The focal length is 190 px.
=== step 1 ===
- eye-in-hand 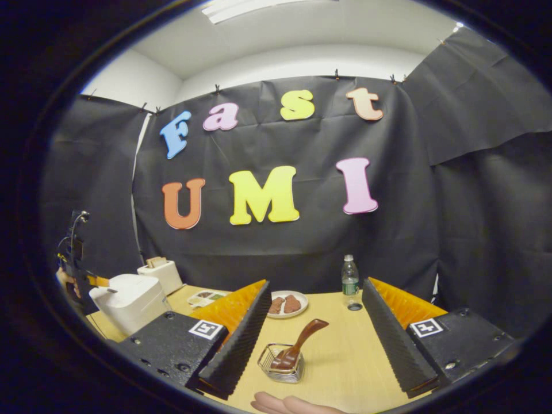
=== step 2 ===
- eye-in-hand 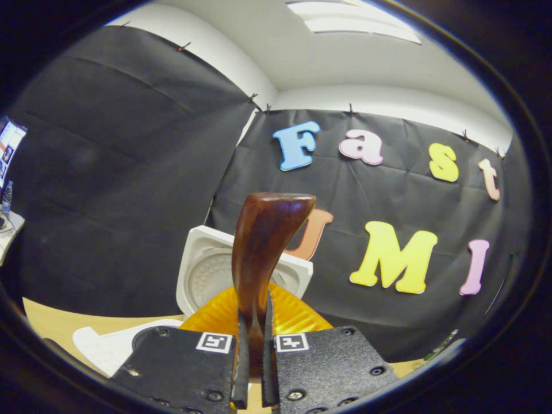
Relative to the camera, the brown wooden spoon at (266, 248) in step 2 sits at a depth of 8 cm.
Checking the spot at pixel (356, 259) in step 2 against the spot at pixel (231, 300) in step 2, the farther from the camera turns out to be the spot at pixel (356, 259) in step 2.
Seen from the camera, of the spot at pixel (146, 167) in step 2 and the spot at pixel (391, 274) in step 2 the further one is the spot at pixel (146, 167) in step 2.
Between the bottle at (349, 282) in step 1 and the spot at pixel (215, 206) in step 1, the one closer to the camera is the bottle at (349, 282) in step 1.
